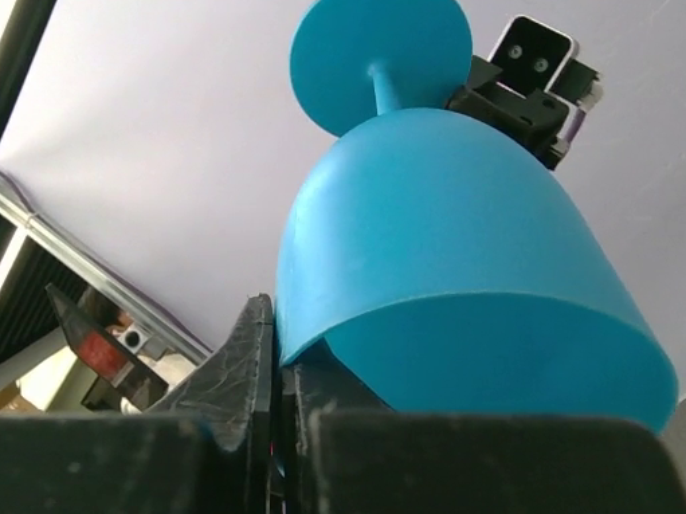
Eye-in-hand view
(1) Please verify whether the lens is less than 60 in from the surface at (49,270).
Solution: Nope
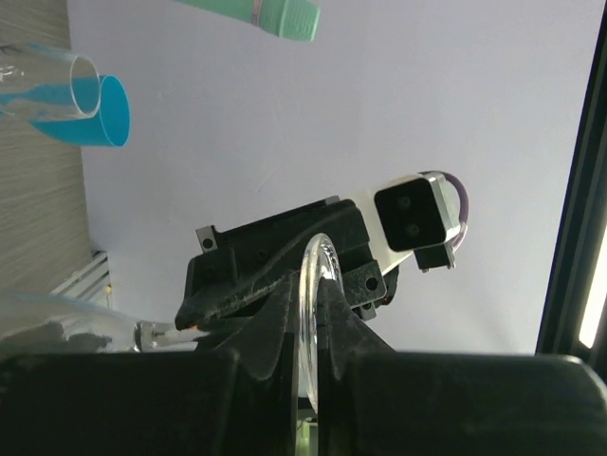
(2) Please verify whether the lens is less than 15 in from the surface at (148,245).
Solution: Nope
